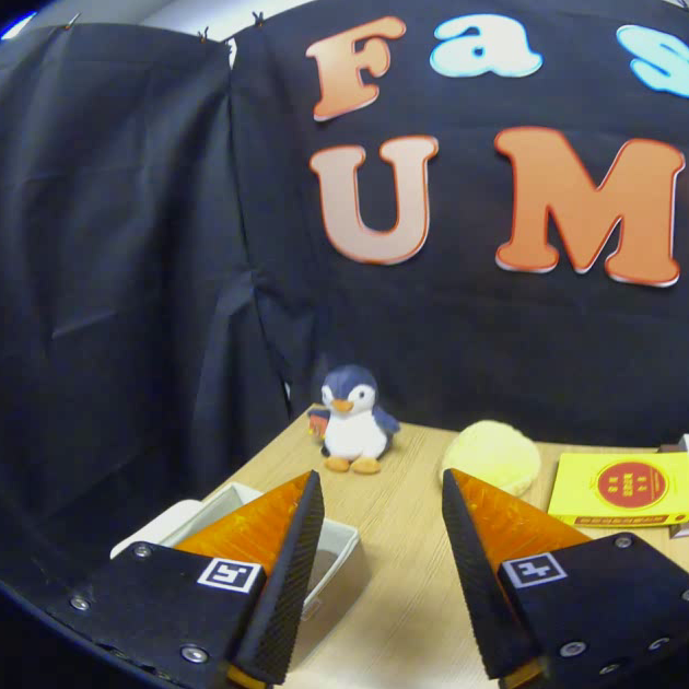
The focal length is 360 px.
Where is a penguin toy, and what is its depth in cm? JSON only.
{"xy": [359, 428], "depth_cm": 63.7}
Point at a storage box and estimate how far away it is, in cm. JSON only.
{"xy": [340, 573], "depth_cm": 28.9}
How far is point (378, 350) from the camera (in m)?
0.92
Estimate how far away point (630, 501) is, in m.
0.40
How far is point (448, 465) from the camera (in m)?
0.54
